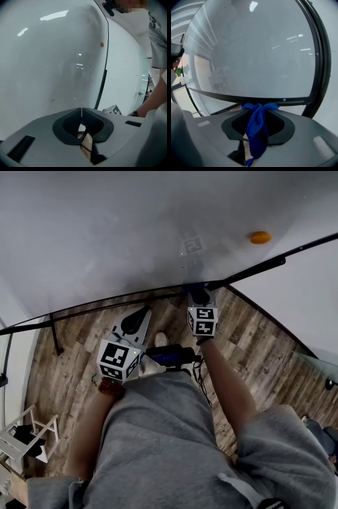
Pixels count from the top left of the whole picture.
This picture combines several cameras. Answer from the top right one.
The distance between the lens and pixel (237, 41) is 0.070 meters.
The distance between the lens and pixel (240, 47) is 0.072 meters.
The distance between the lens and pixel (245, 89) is 0.096 meters.
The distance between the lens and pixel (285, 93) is 0.077 meters.
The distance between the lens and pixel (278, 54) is 0.062 meters.
